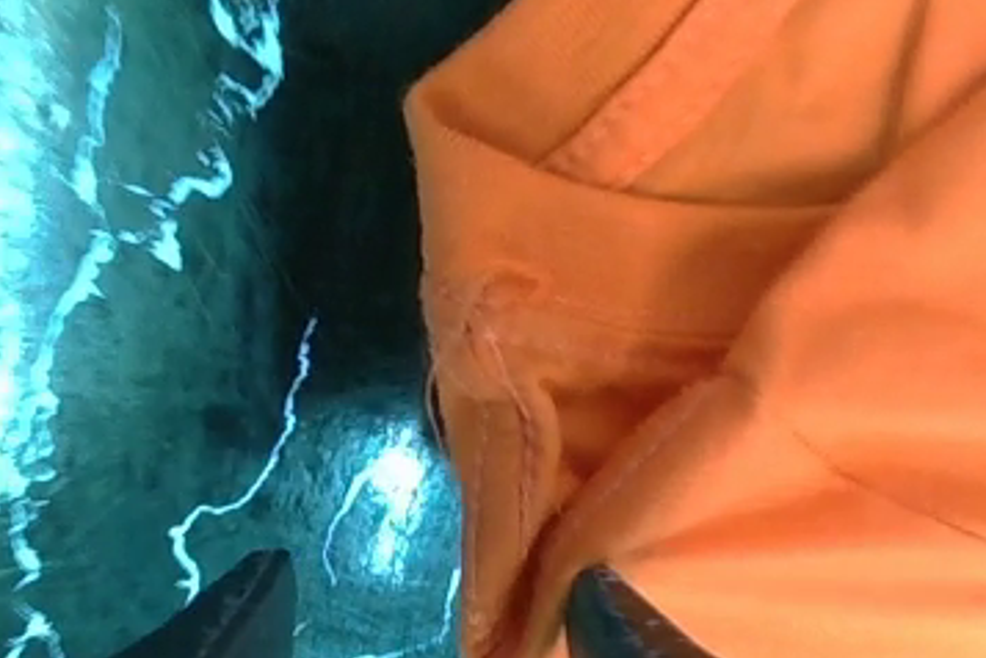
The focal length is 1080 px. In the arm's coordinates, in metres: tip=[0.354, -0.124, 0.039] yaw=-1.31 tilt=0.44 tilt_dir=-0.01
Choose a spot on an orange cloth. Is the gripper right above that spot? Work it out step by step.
Orange cloth: pixel (871, 189)
Where the gripper would land: (410, 494)
Offset right in the image ≈ 0.064 m
Offset up in the image ≈ 0.050 m
Image right, in the arm's axes = (cos(yaw), sin(yaw)) = (cos(-1.31), sin(-1.31)) = (0.258, -0.966)
Image up, in the arm's axes = (-sin(yaw), cos(yaw)) = (0.966, 0.258)
Move = offset right × image right + offset up × image up = 0.064 × (0.258, -0.966) + 0.050 × (0.966, 0.258) = (0.065, -0.049) m
Goal = tip + move = (0.354, -0.124) + (0.065, -0.049) = (0.419, -0.173) m
Distance to move = √(0.065² + (-0.049)²) = 0.081 m
Lined up (within 0.02 m)? 0.081 ≥ 0.02, so no
